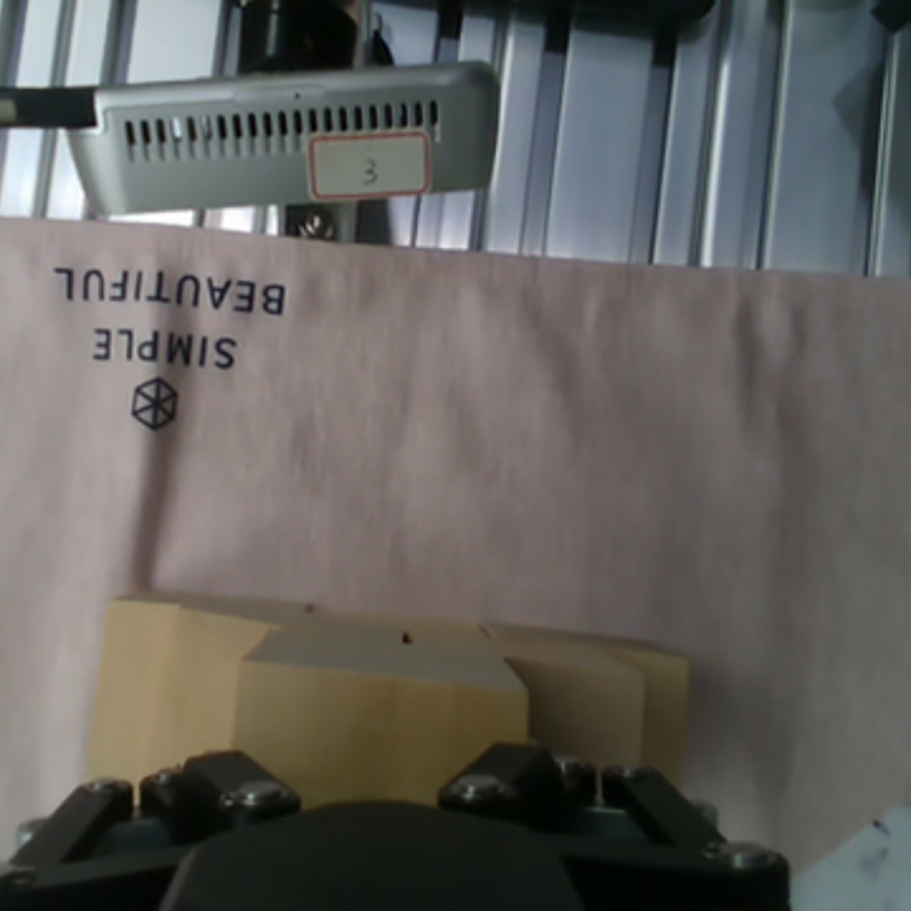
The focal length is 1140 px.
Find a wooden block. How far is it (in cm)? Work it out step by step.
Position in the image: (368, 712)
Endpoints: (236, 718), (525, 718)
Apparent size = 525 - 236 = 289 px
Real size ≈ 5.4 cm
Distance = focal length × real size / apparent size = 1140 × 5.4 / 289 = 21.3 cm
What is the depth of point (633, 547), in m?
0.408
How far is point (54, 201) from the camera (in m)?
0.419
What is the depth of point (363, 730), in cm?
21.3
